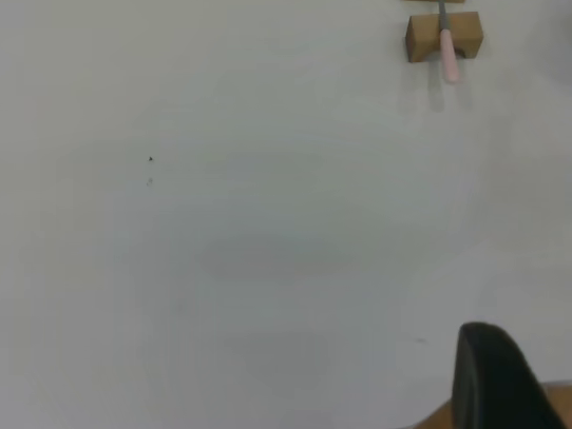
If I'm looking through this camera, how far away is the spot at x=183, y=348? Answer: approximately 480 millimetres
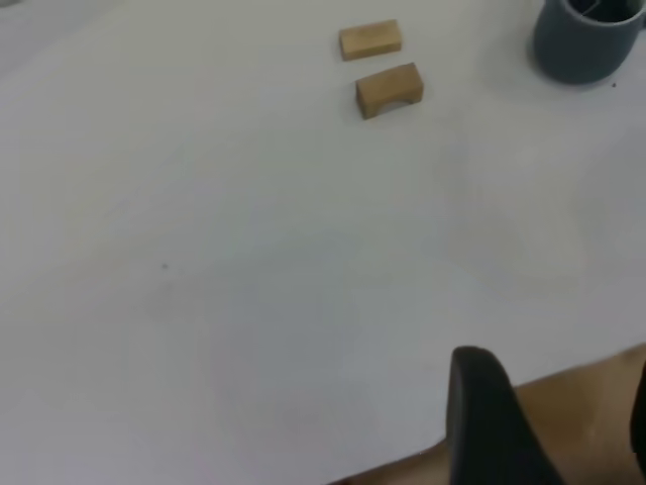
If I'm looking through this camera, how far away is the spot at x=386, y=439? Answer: approximately 517 millimetres
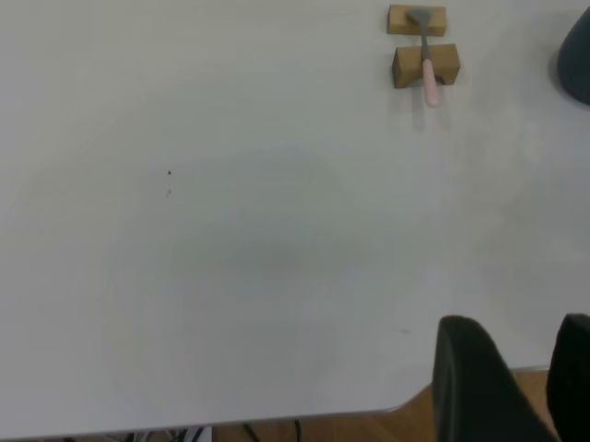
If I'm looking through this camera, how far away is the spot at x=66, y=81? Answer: approximately 599 millimetres
